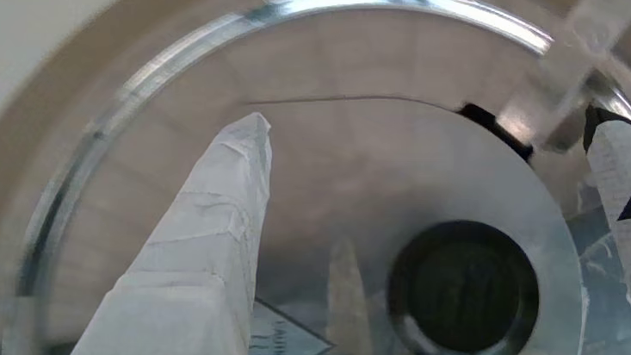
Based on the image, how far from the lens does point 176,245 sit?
3.51 inches

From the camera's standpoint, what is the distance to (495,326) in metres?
0.155

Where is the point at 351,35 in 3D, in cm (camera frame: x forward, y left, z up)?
(21.9, -1.5, 5.6)

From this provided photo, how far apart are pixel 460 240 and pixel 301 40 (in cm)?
10.7

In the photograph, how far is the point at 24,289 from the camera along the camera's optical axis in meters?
0.207

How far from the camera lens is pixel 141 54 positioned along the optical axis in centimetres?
22.5

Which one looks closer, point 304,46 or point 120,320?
point 120,320

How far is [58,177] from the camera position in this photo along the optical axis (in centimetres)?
21.6

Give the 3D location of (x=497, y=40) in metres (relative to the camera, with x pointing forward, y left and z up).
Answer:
(0.206, -0.070, 0.053)

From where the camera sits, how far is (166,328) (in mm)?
75

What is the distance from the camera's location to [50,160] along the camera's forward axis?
0.218m

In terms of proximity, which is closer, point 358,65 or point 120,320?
point 120,320

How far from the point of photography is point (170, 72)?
22.5cm

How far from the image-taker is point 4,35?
0.251 meters

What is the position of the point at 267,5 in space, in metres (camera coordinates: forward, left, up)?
(0.225, 0.019, 0.069)

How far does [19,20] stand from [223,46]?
0.307 ft

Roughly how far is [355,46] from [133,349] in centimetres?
16.6

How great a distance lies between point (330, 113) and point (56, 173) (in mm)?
102

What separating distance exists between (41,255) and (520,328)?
165 millimetres

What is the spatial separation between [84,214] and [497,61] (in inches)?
6.44
